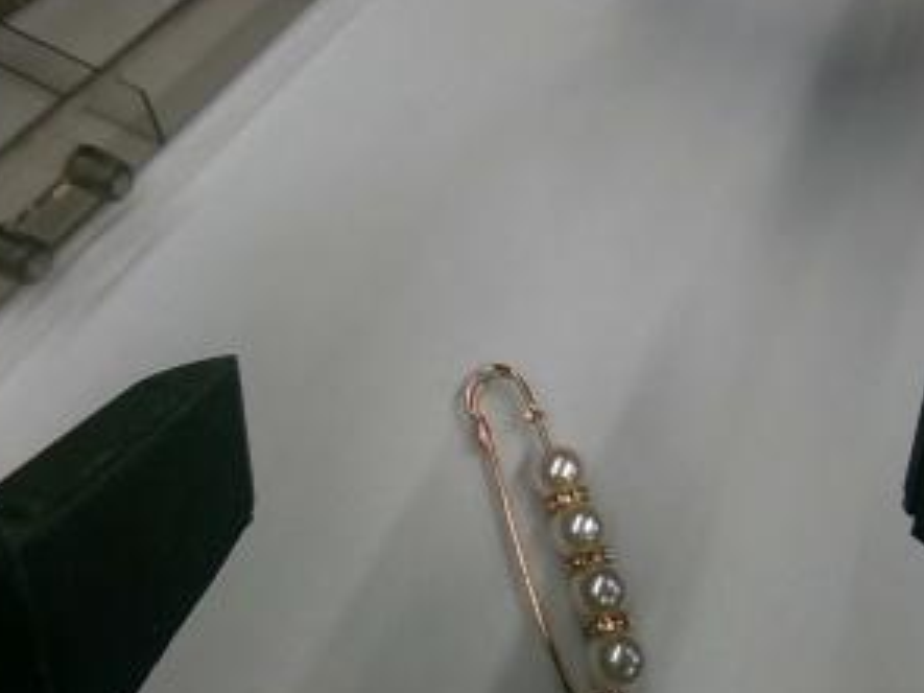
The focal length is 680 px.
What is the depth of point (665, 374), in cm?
16.6
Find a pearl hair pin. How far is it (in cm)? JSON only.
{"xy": [615, 656], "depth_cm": 12.6}
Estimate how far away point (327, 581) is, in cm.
13.4
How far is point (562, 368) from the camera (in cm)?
16.3
